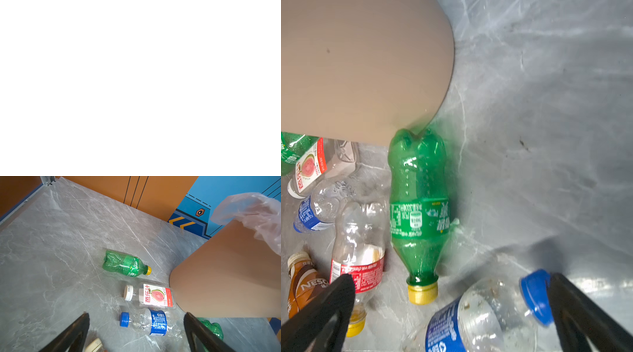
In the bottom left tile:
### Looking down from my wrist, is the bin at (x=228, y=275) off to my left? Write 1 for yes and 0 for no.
0

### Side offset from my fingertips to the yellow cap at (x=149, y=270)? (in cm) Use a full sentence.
The arm's lateral step to align the jaws with the yellow cap at (x=149, y=270) is 4.6 cm right.

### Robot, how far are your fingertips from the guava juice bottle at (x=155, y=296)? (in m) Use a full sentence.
The straight-line distance between the gripper tips and the guava juice bottle at (x=155, y=296) is 0.196 m.

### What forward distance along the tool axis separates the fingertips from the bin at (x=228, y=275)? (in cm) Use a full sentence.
For the fingertips to be even with the bin at (x=228, y=275), the arm must advance 10.8 cm.

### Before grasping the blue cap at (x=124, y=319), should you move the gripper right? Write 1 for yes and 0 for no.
0

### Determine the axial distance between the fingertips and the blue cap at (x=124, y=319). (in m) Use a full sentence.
Along where the gripper points, the separation between its tips and the blue cap at (x=124, y=319) is 0.091 m.

